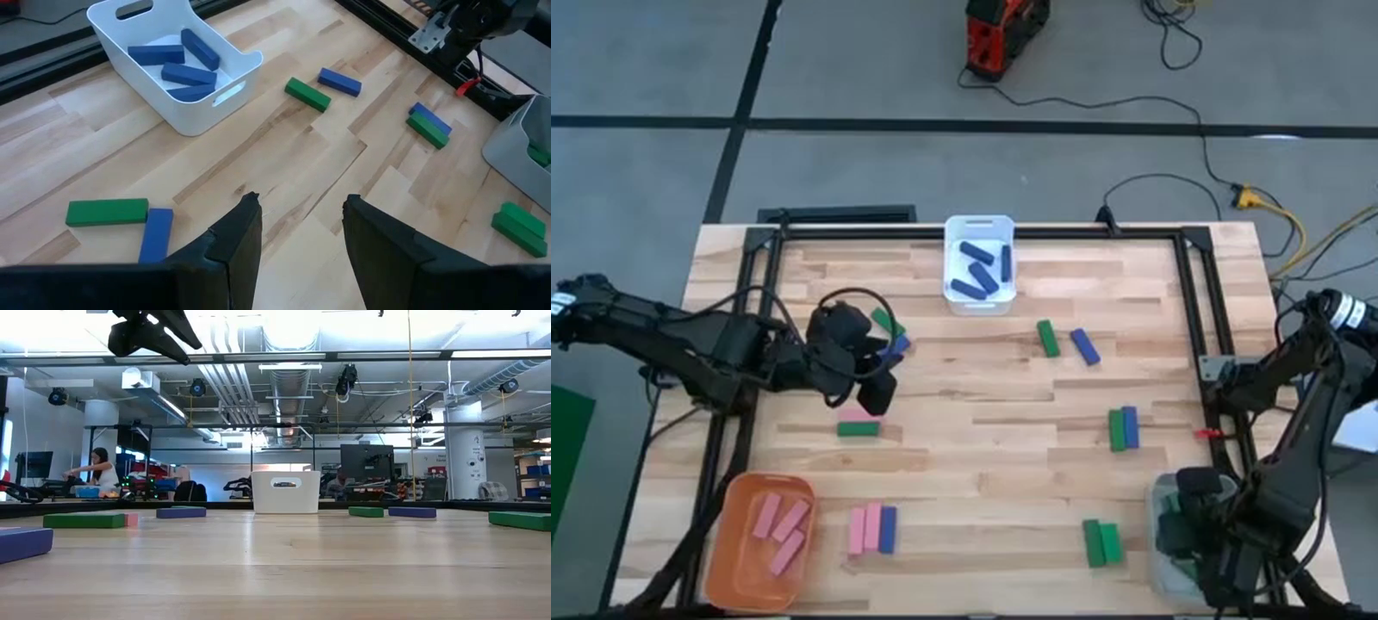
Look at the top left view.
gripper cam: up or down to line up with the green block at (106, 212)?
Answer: down
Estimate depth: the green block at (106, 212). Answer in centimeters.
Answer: ~29.2 cm
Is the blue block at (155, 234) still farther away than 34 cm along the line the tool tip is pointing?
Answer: no
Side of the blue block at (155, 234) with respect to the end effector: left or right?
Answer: left
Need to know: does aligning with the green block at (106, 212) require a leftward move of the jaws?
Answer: yes
